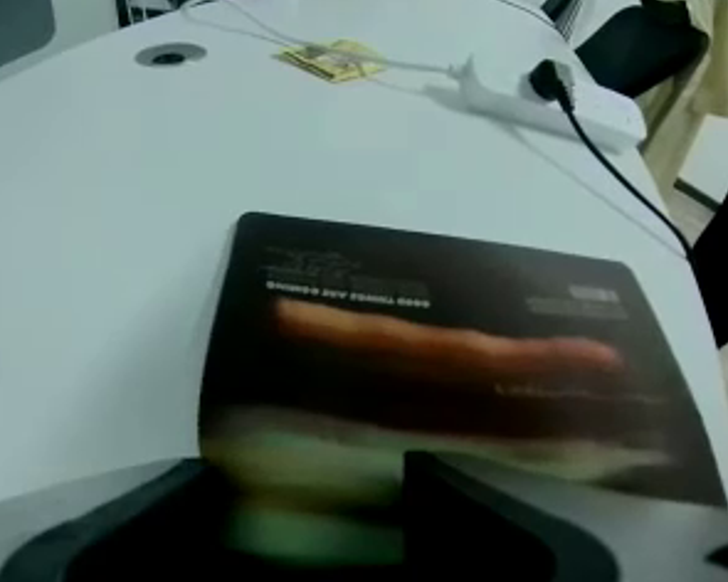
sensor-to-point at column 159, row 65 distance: 25.7 cm
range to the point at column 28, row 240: 13.1 cm
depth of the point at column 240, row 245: 15.9 cm
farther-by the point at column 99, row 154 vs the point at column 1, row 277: 5.9 cm
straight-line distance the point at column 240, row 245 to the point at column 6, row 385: 11.2 cm
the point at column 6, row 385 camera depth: 9.5 cm
